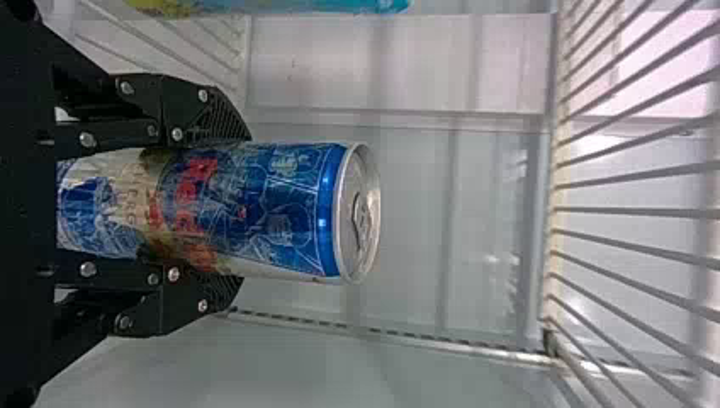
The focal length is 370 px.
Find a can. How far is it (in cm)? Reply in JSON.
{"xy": [248, 208], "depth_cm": 12.8}
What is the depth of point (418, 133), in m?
0.331
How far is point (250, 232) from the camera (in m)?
0.129
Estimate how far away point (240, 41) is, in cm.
33.8
